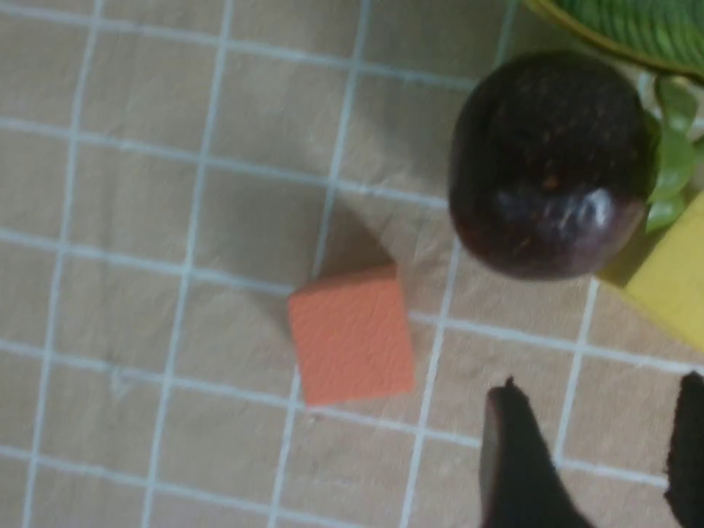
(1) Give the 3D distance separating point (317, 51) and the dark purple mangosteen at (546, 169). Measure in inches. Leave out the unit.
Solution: 4.1
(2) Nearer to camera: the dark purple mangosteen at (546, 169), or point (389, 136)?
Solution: dark purple mangosteen at (546, 169)
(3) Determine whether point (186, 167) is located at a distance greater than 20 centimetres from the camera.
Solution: Yes.
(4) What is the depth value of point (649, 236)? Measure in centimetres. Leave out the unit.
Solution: 20.2
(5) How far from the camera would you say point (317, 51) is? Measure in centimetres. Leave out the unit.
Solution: 24.1
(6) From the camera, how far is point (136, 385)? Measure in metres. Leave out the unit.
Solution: 0.255
